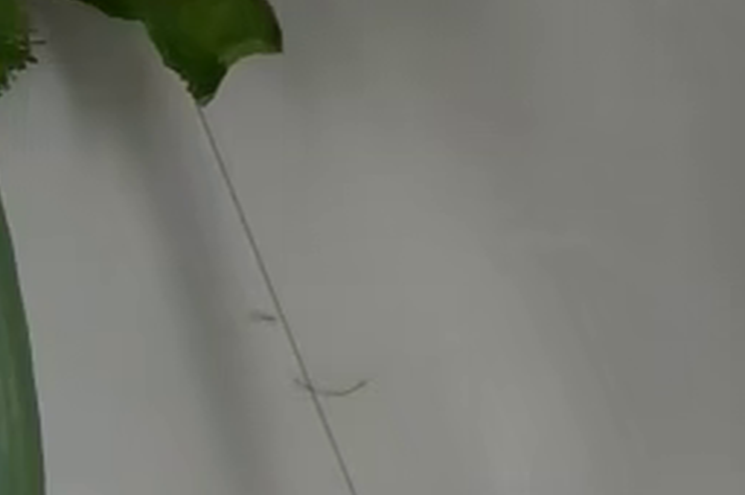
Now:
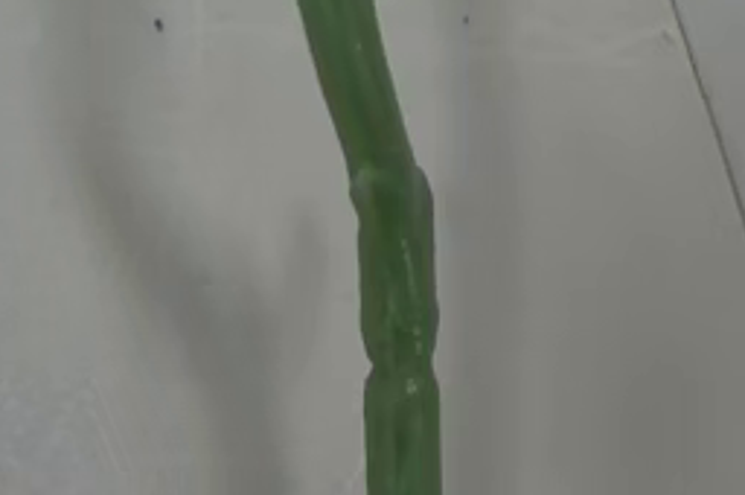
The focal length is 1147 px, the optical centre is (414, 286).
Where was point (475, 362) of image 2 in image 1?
out of view
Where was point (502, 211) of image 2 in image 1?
out of view
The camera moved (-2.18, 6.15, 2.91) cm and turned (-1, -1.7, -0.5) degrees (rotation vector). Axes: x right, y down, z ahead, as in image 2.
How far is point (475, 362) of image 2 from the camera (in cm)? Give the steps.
In image 1: out of view, so can't triangulate
Depth ≈ 10.3 cm
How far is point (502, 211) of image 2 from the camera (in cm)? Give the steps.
In image 1: out of view, so can't triangulate
Depth ≈ 10.2 cm
